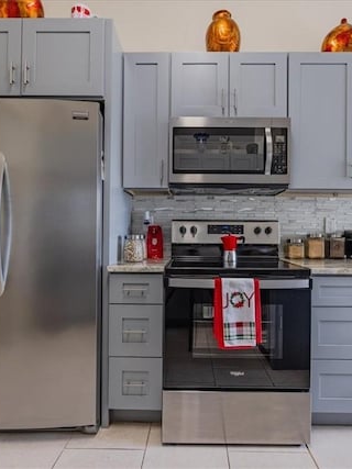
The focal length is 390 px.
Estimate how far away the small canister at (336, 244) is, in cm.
260.0
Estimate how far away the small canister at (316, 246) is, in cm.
261.7
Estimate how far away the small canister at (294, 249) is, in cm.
261.7
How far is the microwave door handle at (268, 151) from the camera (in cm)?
225.2
